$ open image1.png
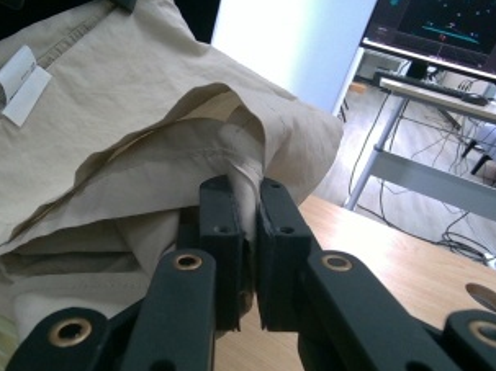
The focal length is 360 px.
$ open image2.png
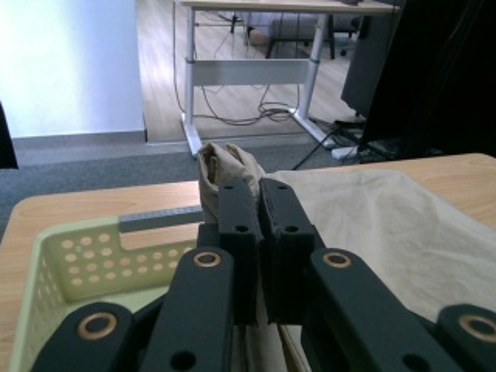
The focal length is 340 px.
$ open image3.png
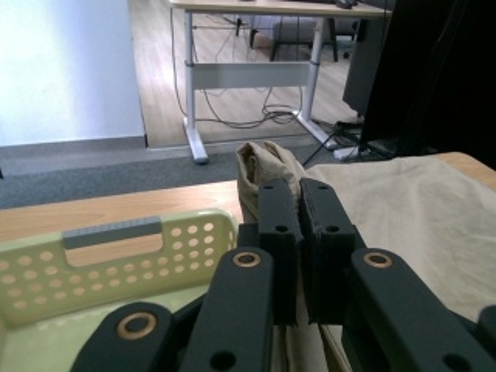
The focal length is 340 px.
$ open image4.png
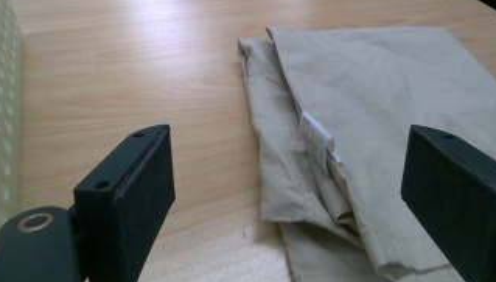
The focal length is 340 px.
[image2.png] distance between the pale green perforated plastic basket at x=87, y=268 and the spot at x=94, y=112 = 1.554 metres
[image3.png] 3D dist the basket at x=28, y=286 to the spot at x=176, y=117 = 2.006 metres
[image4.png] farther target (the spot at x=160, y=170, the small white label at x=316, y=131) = The small white label at x=316, y=131
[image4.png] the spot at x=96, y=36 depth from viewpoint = 0.293 metres
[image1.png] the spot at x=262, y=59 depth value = 1.757 metres
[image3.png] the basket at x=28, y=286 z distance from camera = 0.285 metres
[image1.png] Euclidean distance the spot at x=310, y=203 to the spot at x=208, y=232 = 0.464 metres
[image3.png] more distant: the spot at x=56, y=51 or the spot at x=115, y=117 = The spot at x=115, y=117
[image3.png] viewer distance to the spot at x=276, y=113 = 2.351 metres
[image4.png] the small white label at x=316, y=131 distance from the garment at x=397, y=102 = 0.093 metres
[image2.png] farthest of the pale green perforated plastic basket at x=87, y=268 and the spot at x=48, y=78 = The spot at x=48, y=78
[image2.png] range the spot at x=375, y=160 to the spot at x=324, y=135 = 0.333 metres
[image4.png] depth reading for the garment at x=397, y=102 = 0.229 metres
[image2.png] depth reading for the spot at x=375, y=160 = 1.911 metres
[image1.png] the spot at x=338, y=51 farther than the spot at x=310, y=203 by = 1.144 metres
